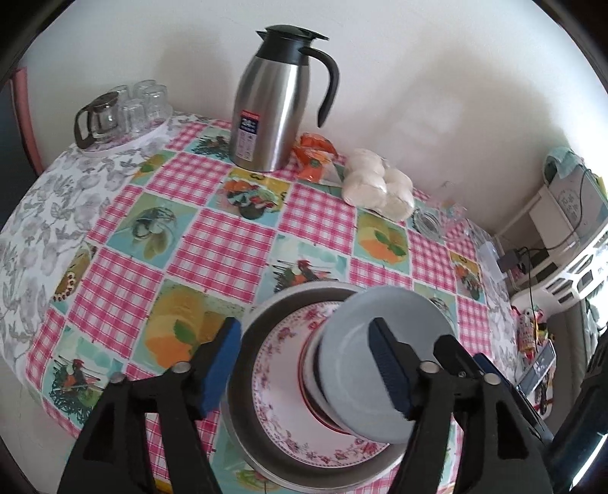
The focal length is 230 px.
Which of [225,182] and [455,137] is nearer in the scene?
[225,182]

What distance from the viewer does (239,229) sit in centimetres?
33.3

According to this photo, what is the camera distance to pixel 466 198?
568 mm

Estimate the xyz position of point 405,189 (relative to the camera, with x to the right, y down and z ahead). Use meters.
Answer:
(0.191, -0.135, 0.393)

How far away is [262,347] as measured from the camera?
20.3 centimetres

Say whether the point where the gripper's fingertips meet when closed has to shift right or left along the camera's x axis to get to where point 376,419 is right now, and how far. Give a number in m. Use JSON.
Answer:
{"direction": "right", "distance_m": 0.044}

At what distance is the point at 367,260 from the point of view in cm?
37.0

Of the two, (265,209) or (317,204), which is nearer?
(265,209)

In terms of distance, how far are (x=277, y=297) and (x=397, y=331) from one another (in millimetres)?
123

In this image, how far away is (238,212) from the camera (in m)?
0.347

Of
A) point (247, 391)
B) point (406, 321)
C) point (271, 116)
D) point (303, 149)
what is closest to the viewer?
point (406, 321)

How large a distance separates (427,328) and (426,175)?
550mm

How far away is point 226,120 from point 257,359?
55.6 centimetres

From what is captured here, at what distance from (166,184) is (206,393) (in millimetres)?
378

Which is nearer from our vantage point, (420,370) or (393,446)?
(420,370)

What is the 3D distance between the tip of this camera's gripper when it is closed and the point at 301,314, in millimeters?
106

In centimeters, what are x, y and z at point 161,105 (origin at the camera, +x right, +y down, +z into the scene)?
(-34.0, -37.4, 38.8)

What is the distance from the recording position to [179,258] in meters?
0.281

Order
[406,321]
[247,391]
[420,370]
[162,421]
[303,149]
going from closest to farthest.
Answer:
[162,421]
[420,370]
[406,321]
[247,391]
[303,149]

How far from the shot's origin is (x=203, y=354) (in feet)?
0.268

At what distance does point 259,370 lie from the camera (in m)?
0.195

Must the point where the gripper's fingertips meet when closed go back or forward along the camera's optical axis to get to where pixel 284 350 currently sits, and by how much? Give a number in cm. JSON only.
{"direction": "forward", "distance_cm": 9.6}

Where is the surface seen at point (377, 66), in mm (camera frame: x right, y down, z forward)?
(161, -420, 353)

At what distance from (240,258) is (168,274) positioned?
10.1cm

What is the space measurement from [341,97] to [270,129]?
0.233m

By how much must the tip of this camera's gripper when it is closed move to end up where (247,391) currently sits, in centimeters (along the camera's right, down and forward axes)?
(-4.9, 8.0, 4.8)

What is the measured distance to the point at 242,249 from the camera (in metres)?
0.316
